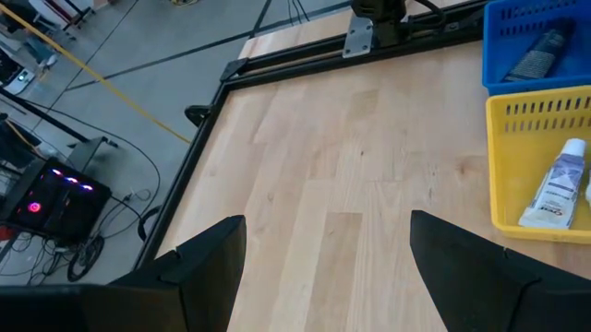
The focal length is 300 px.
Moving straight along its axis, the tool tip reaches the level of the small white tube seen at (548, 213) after 6.1 inches.
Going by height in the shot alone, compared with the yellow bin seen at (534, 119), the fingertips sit lower.
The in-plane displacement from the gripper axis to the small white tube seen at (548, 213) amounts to 9.0 inches right and 3.2 inches down.
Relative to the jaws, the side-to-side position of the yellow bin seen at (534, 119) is 9.6 inches right.
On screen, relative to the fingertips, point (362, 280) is lower.
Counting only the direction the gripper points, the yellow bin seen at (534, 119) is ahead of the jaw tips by 8.8 inches.
